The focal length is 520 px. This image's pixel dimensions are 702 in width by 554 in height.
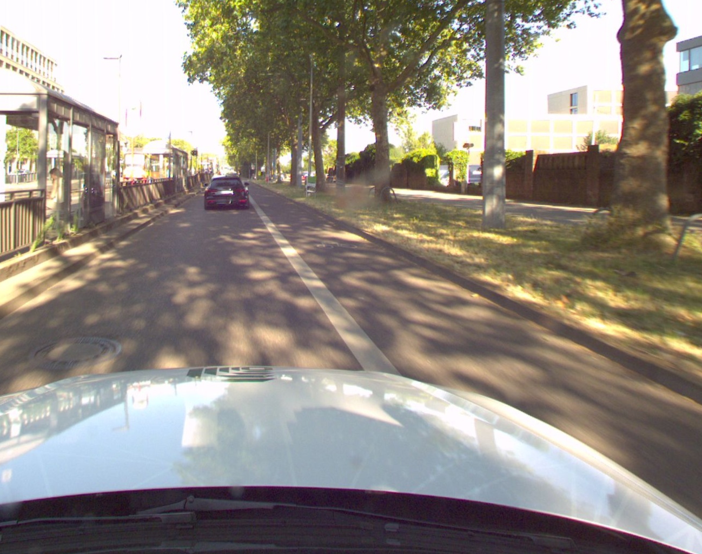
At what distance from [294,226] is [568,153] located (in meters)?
16.8

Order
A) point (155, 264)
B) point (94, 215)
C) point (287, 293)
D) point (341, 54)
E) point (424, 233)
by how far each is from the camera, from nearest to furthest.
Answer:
point (287, 293) → point (155, 264) → point (94, 215) → point (424, 233) → point (341, 54)

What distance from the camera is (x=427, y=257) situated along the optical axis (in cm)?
894

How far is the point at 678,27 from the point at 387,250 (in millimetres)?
5709

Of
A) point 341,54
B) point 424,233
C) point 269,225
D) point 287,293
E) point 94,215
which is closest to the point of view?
point 287,293

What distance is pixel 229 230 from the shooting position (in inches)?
528

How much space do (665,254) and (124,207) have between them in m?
12.0

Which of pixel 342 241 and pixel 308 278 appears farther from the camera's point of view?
pixel 342 241

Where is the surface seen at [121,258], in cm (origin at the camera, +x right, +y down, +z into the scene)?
(-410, -24, 888)

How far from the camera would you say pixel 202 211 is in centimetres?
1979

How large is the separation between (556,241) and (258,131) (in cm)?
5452

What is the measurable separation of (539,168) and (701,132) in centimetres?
980

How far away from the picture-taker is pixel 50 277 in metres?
6.65

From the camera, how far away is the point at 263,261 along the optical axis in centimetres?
888

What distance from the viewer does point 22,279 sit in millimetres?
6254

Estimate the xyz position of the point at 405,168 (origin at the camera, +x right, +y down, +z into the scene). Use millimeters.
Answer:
(4421, -9309, 47125)

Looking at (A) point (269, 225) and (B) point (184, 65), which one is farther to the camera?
(B) point (184, 65)

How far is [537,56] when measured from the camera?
26167 millimetres

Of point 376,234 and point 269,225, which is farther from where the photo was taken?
point 269,225

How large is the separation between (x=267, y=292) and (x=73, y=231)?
4948mm

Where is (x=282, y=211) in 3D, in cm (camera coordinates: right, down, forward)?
(-263, -235, 1967)

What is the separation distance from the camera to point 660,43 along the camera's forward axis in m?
9.15

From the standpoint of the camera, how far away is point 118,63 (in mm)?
13269
